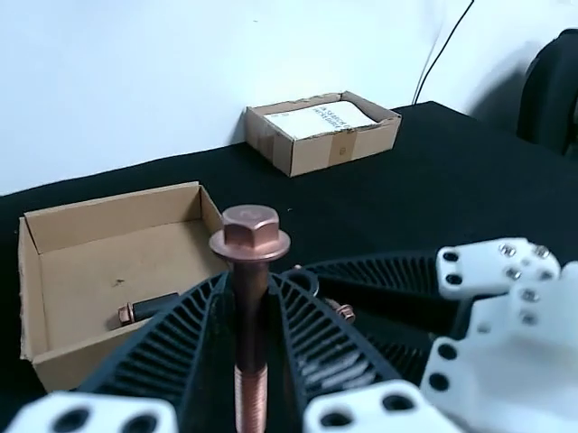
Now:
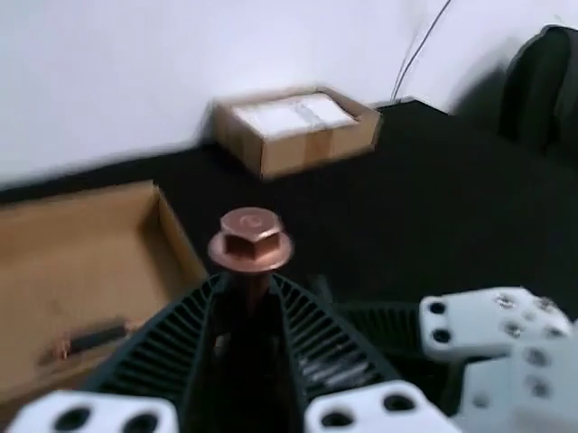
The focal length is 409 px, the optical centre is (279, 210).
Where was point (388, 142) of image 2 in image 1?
[408, 144]
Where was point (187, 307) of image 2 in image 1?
on the gripper
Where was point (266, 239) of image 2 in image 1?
moved
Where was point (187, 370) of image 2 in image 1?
on the gripper
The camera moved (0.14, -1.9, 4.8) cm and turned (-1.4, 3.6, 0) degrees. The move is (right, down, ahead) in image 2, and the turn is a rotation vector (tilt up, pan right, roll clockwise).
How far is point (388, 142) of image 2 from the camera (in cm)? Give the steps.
Match in image 1: (408, 144)
Lens distortion: small
Without the rotation = (408, 144) rotated by (1.4, -3.6, 0) degrees = (381, 135)
Disparity in x = 381 - 388 = -7 px, too small to triangulate
Depth by eye: about 58.1 cm
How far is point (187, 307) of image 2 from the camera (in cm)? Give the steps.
Match in image 1: it moves with the camera, so can't triangulate
Depth by eye: about 10.6 cm
